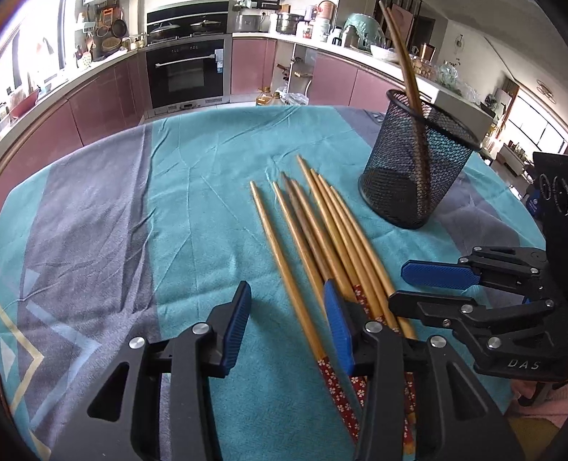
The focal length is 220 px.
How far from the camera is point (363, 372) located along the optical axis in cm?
6.0

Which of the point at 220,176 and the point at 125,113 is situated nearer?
the point at 220,176

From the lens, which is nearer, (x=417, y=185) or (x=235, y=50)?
(x=417, y=185)

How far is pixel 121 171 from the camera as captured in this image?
16.3 cm

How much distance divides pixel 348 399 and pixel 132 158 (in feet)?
0.845

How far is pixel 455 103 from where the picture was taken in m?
0.466

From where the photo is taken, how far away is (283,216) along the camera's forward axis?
0.154 m

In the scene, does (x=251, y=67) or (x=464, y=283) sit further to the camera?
(x=251, y=67)

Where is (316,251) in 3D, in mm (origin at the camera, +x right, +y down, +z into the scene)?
(20, 13, 136)

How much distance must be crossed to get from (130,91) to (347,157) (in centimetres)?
195.3

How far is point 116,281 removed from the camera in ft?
0.348

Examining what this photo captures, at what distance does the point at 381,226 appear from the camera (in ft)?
0.524

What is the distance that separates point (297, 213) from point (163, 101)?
2219 millimetres

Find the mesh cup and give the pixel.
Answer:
[417,158]

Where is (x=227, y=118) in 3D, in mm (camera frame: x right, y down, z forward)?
(-65, -128, 226)

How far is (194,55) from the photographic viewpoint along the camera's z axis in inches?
54.23

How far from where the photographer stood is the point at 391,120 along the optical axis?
0.410ft

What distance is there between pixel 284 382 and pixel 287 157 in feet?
0.589
